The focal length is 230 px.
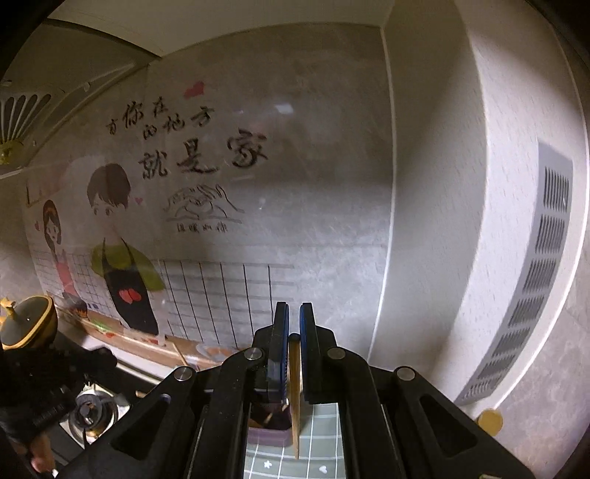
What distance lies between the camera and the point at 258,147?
28.8cm

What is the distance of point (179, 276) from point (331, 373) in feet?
1.250

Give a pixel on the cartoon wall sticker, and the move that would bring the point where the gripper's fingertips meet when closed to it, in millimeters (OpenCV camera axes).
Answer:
(122, 258), offset (-373, -19, 259)

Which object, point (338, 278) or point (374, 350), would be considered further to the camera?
point (374, 350)

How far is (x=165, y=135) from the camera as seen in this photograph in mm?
290

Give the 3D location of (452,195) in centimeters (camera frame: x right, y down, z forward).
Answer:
(12.4, -4.3, 14.3)

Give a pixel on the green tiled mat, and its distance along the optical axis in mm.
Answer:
(325, 435), 328 mm

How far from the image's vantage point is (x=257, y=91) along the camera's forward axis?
0.846 feet

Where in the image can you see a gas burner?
[90,409]

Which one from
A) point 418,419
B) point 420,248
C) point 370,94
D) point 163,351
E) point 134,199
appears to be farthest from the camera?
point 163,351

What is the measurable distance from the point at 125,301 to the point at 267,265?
392mm

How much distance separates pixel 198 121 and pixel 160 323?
0.430 metres

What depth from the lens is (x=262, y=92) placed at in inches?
10.15

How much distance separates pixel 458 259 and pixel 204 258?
35.3cm

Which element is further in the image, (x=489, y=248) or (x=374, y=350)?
(x=374, y=350)

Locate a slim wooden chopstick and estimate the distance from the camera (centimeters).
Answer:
(295, 387), 11.1 centimeters

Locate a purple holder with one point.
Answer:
(267, 437)

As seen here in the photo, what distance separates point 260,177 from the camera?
304 mm

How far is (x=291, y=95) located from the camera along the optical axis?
0.842 feet

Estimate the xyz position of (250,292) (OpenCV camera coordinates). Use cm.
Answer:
(-7.4, 7.1, 37.4)

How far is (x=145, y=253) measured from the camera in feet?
1.225

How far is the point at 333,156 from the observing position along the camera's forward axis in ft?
0.928
